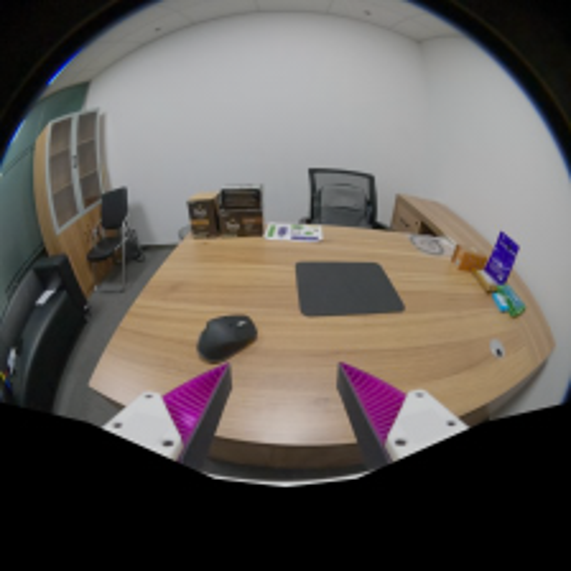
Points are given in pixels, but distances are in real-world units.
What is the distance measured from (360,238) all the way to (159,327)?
0.695m

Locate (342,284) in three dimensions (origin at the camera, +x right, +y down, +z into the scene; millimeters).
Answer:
(143, -1, 549)

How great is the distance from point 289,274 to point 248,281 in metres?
0.108

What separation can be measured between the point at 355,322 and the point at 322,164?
1.605 meters

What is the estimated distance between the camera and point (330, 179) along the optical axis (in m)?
1.201

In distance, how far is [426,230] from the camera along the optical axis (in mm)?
1153

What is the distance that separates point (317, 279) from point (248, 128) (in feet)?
5.243

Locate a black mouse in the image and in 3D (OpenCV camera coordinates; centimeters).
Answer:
[228, 335], at (-10.0, 8.8, 37.1)

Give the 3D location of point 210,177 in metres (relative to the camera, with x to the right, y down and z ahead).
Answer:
(-0.669, -0.951, 1.736)

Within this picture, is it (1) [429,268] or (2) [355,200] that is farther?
(2) [355,200]

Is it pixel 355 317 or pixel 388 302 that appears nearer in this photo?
pixel 355 317

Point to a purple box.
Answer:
[503, 253]

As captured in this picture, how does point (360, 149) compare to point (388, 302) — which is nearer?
point (388, 302)

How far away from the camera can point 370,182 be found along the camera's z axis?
121.6cm

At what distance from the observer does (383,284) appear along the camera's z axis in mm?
552

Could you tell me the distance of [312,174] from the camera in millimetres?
1185

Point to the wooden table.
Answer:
(307,345)

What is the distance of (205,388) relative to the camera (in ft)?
0.394

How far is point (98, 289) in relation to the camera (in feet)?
5.153

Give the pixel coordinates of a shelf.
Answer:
(70, 166)

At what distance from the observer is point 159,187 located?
177.4 centimetres
